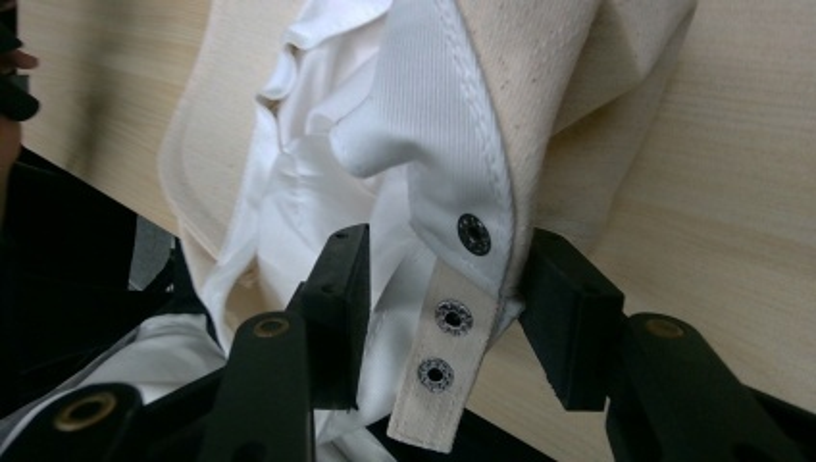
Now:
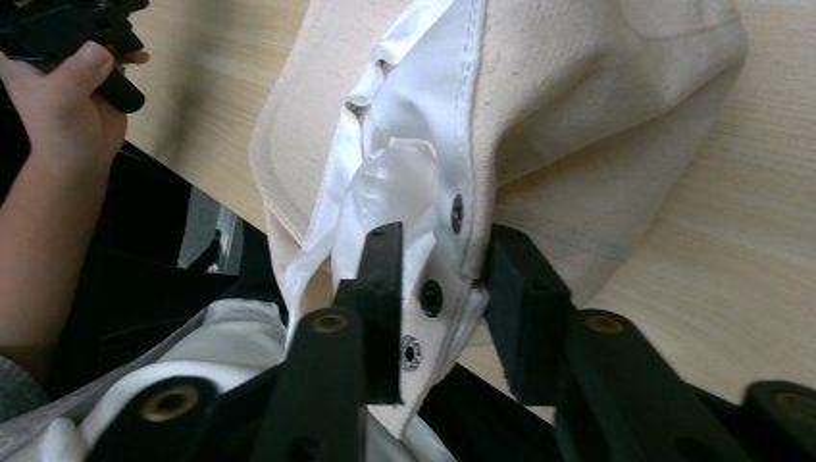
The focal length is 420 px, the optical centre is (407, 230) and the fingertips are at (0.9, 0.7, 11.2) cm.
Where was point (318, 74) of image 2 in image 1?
[231, 71]
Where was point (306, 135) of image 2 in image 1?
[222, 139]
